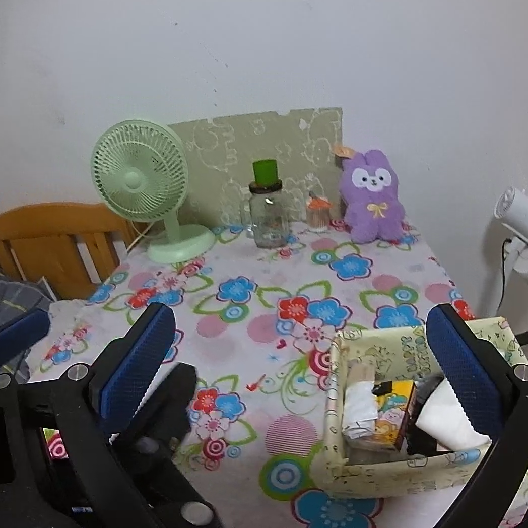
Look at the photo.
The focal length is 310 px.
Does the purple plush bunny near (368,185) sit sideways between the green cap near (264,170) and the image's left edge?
no
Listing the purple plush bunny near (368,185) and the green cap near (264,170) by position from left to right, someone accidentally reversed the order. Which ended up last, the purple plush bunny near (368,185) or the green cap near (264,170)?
the green cap
